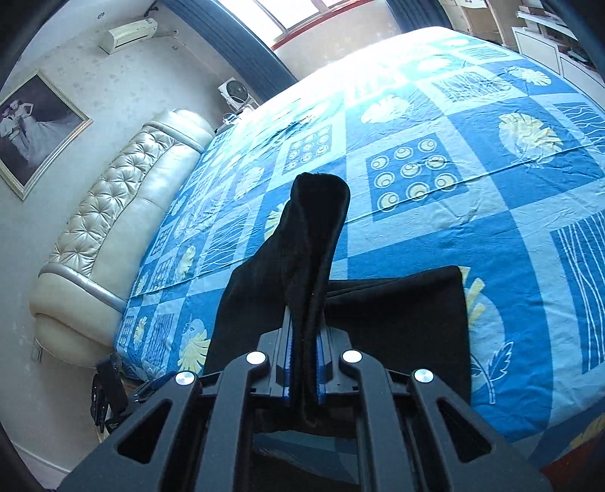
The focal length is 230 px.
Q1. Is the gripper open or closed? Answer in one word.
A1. Closed

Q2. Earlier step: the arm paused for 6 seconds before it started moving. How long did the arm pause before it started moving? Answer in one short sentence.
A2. The arm paused for 6 seconds.

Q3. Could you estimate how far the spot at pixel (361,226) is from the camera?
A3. 31.4 cm

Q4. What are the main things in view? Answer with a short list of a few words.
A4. Bed, black cloth, headboard, framed picture, curtains, gripper

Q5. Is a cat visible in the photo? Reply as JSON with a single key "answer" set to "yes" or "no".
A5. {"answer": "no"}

